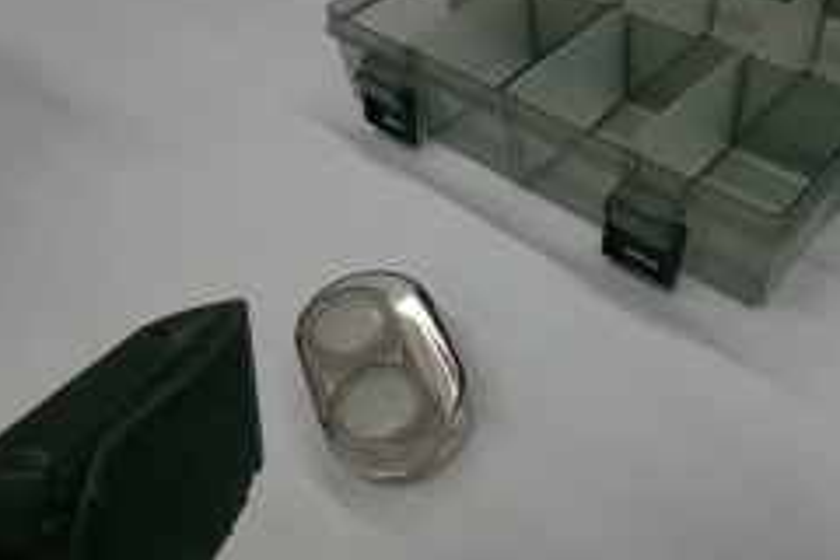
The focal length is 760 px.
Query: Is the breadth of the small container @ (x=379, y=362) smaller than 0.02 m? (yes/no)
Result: No.
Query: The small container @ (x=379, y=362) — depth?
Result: Approx. 0.210 m.
